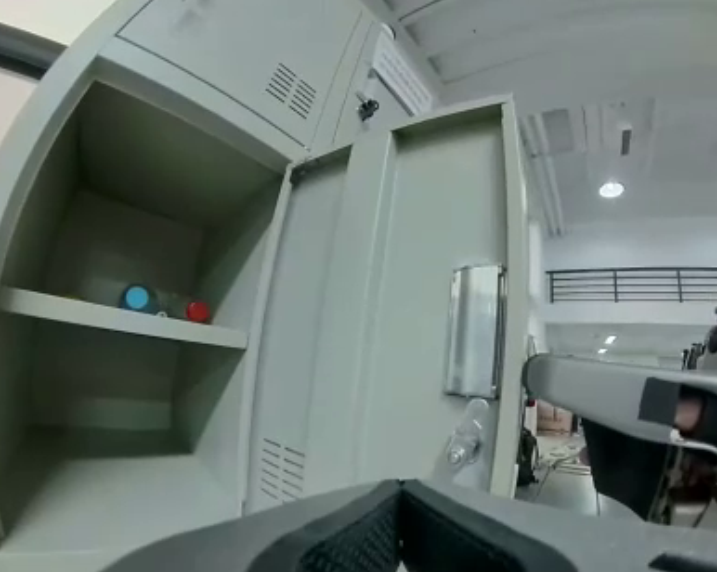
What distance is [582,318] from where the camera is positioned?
183.55 inches

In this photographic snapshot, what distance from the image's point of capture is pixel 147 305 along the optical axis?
354 mm

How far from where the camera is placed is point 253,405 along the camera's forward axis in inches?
10.55

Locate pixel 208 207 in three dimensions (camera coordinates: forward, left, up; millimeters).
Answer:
(493, 269, 149)

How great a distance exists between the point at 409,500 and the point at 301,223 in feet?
0.932

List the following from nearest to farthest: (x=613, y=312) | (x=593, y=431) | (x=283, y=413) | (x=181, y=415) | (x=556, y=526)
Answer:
(x=556, y=526) < (x=593, y=431) < (x=283, y=413) < (x=181, y=415) < (x=613, y=312)

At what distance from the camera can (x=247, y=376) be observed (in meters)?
0.268

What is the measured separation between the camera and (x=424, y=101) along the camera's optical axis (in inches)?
24.64

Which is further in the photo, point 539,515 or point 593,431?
point 593,431

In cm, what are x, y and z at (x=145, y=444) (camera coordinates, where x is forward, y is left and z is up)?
(39.5, 39.3, -26.1)

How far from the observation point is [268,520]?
6.2 centimetres

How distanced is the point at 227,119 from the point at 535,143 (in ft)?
17.307

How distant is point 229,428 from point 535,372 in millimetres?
357

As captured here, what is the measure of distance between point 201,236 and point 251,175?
33.0 centimetres

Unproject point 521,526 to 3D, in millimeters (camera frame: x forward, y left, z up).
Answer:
(50, -43, -64)

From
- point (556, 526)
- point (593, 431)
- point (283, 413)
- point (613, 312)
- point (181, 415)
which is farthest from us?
point (613, 312)

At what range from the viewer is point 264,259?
304 millimetres

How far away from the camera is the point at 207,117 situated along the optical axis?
0.274m

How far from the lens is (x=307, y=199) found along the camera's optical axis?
1.048 feet

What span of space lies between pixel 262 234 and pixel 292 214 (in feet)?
0.264

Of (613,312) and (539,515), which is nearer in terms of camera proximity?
(539,515)

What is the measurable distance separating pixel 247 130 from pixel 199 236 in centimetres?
41.0

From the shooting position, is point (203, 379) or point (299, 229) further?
point (203, 379)
